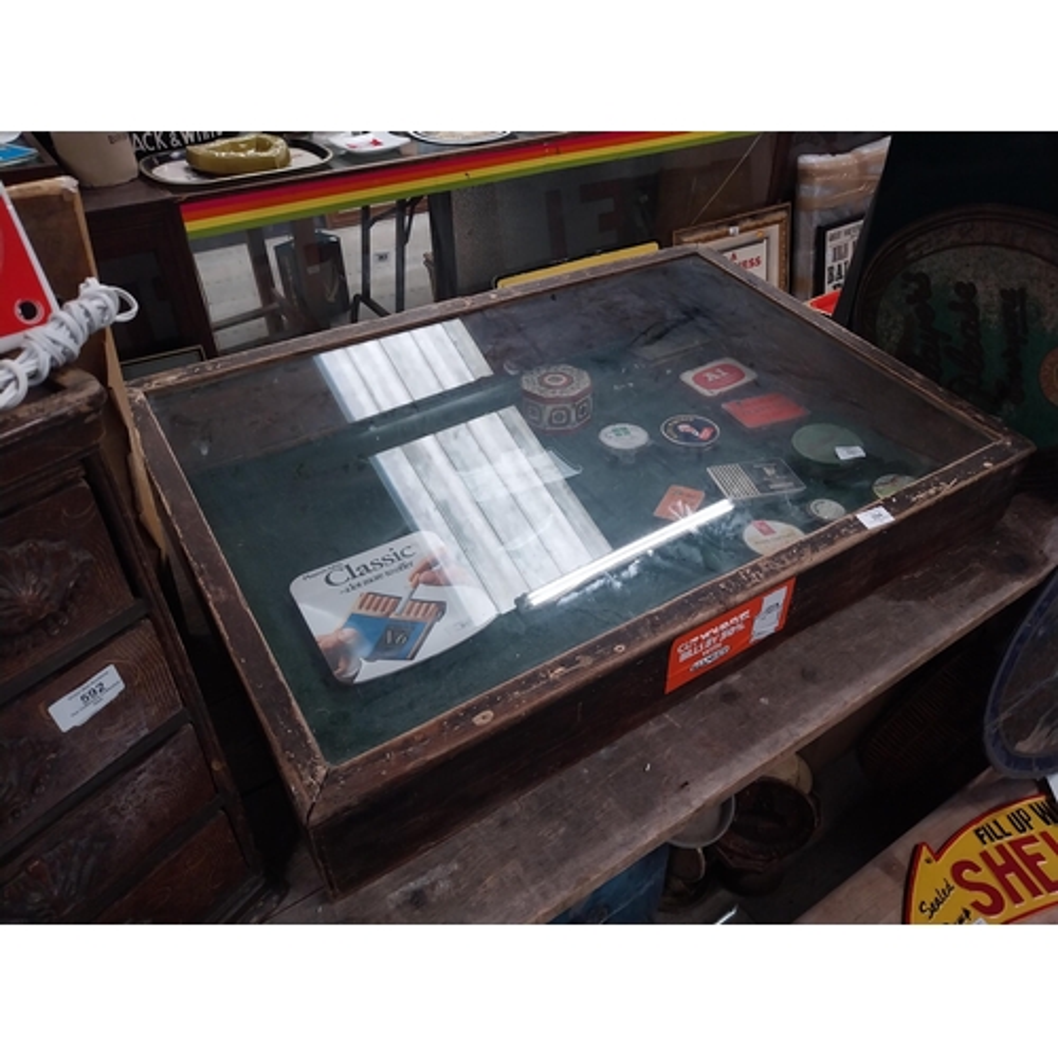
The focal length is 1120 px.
The 3D distance between the metal tin at (557, 398) and the wooden display cabinet at (538, 521) comes to 0.2 metres.
The 3D distance between the point at (231, 445) and the classic advertisement card at (390, 606) comes to 0.3 metres.
The 3D distance between the point at (889, 227) and the point at (1018, 409) comes to 0.3 metres.
